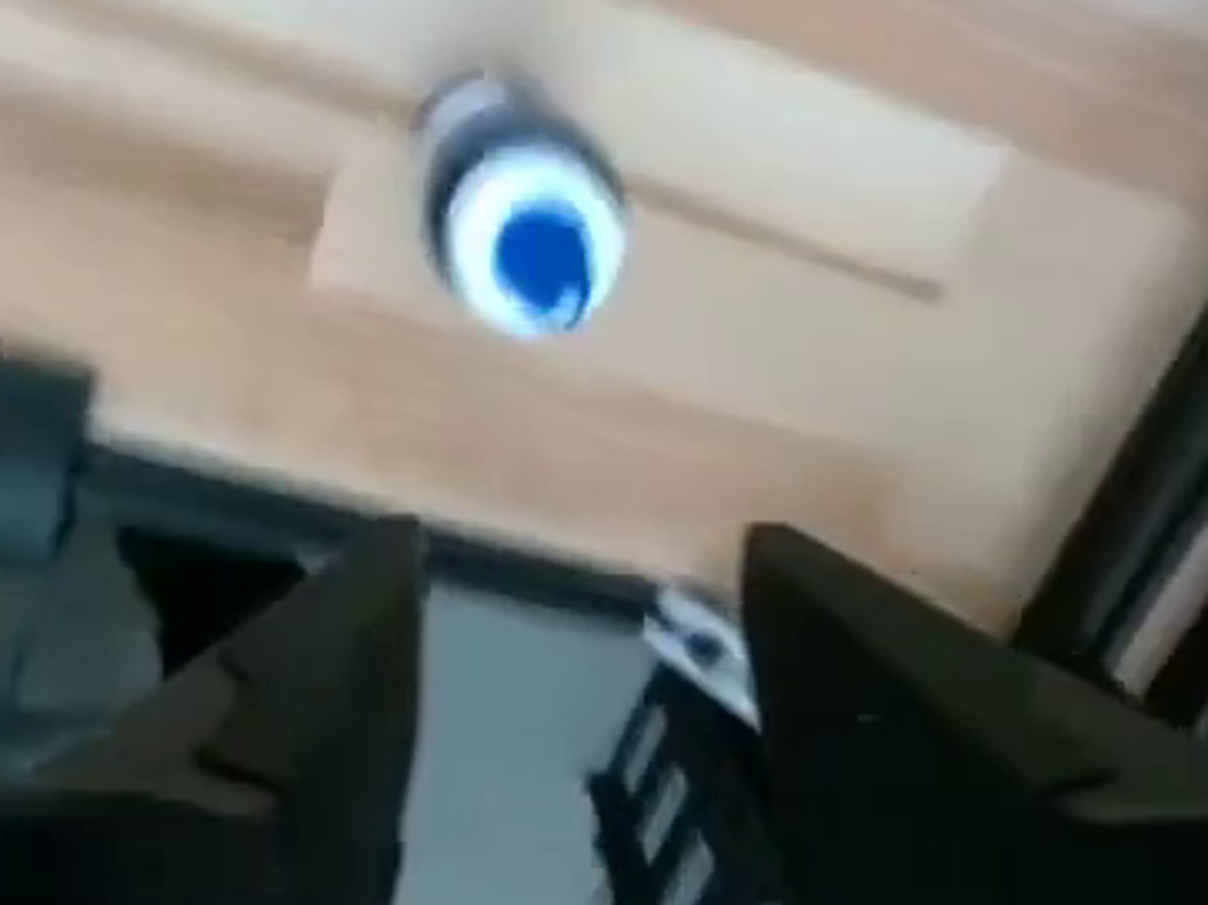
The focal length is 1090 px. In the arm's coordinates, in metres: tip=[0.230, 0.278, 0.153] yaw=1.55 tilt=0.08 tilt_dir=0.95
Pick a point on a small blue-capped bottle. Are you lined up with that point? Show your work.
Small blue-capped bottle: at (525, 238)
Spot straight below the gripper: (522, 318)
Error right in the picture ~ 0.001 m
Error up in the picture ~ 0.013 m
Picture right, in the arm's axes = (cos(yaw), sin(yaw)) = (cos(1.55), sin(1.55)) = (0.021, 1.000)
Picture up, in the arm's axes = (-sin(yaw), cos(yaw)) = (-1.000, 0.021)
Move = error right * picture right + error up * picture up = 0.001 * (0.021, 1.000) + 0.013 * (-1.000, 0.021) = (-0.013, 0.001) m
Target = tip + move = (0.230, 0.278) + (-0.013, 0.001) = (0.217, 0.279) m
Length of the move = sqrt((-0.013)**2 + 0.001**2) = 0.013 m
Lined up (within 0.02 m)? 0.013 < 0.02, so yes
